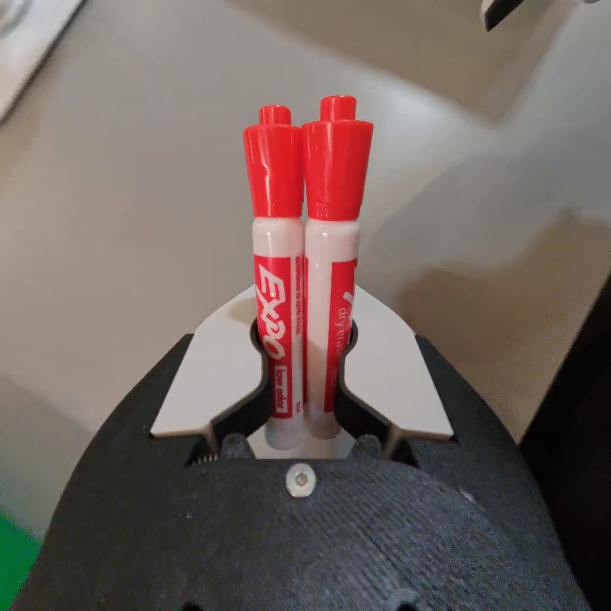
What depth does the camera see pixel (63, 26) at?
~231 mm.
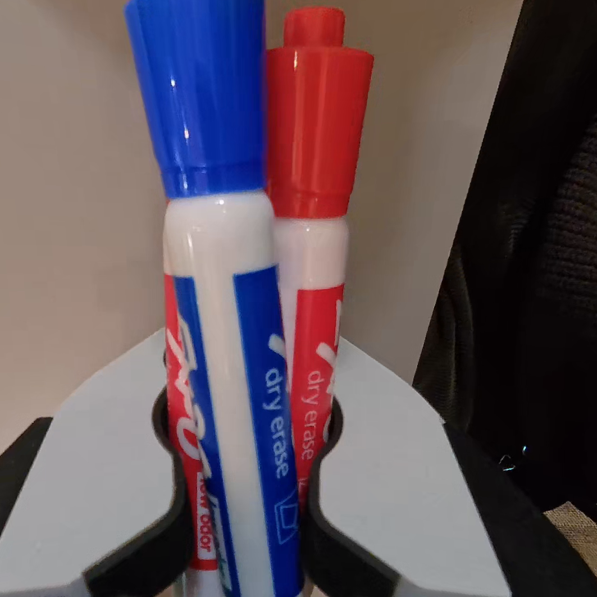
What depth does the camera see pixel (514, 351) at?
~273 mm.
